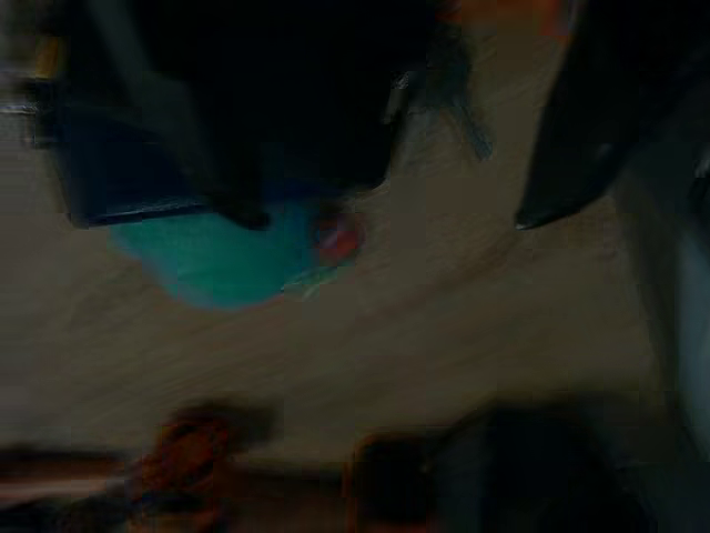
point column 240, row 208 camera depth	10.0 cm
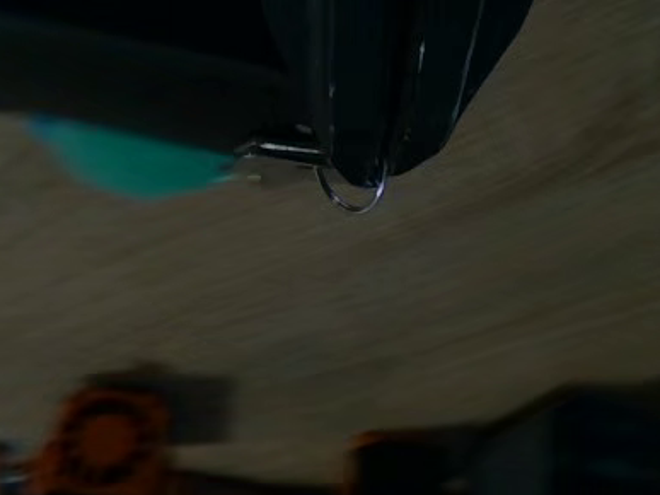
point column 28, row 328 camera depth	34.2 cm
